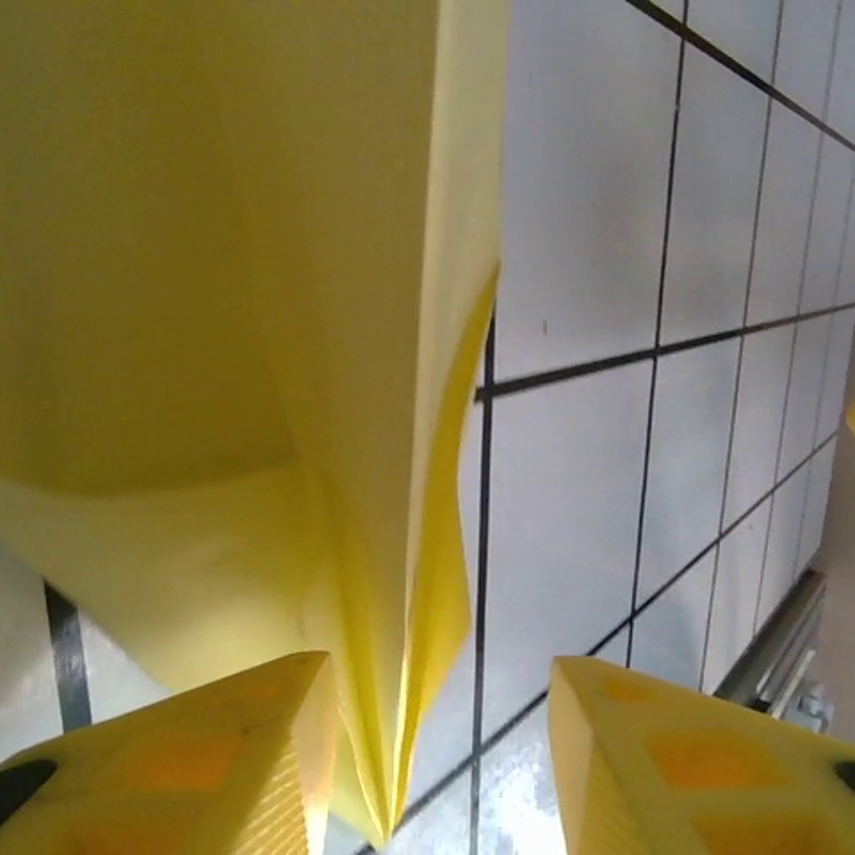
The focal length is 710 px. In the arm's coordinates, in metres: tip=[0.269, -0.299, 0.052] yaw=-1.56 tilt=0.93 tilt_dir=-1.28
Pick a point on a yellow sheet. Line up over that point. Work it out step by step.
Yellow sheet: pixel (130, 268)
Spot straight below the gripper: (242, 598)
Offset right in the image ≈ -0.014 m
Offset up in the image ≈ 0.054 m
Image right, in the arm's axes = (cos(yaw), sin(yaw)) = (cos(-1.56), sin(-1.56)) = (0.011, -1.000)
Image up, in the arm's axes = (-sin(yaw), cos(yaw)) = (1.000, 0.011)
Move = offset right × image right + offset up × image up = -0.014 × (0.011, -1.000) + 0.054 × (1.000, 0.011) = (0.054, 0.015) m
Goal = tip + move = (0.269, -0.299) + (0.054, 0.015) = (0.323, -0.284) m
Length of the move = √(0.054² + 0.015²) = 0.056 m
Already lined up (within 0.02 m)? 0.056 ≥ 0.02, so no
